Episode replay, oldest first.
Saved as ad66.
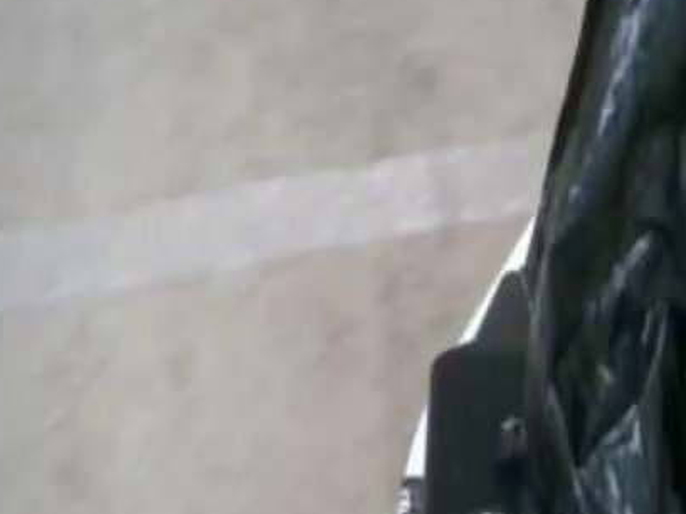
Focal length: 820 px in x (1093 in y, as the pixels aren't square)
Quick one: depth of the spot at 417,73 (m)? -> 0.530 m
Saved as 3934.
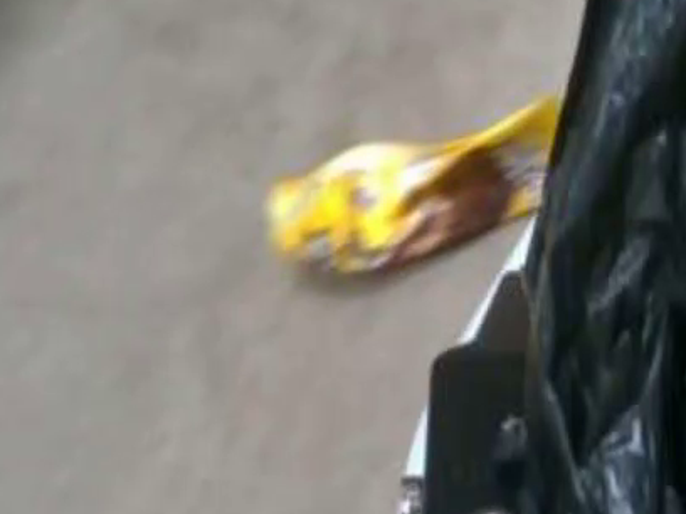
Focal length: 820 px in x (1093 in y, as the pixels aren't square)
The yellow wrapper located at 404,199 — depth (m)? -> 0.489 m
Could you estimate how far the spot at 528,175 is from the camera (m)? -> 0.486 m
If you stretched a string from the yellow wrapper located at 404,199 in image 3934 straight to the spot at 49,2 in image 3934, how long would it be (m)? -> 0.335 m
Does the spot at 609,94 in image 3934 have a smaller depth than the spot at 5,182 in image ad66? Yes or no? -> Yes
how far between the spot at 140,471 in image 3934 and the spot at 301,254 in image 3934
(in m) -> 0.130 m
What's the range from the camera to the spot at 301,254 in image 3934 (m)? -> 0.485 m
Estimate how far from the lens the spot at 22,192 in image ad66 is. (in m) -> 0.565 m
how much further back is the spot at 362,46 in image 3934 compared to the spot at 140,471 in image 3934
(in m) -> 0.103 m
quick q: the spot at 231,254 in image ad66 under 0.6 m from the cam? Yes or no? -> Yes
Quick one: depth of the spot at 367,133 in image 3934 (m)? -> 0.543 m
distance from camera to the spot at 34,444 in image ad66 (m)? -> 0.482 m
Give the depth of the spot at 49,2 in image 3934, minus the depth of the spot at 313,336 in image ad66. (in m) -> 0.200 m
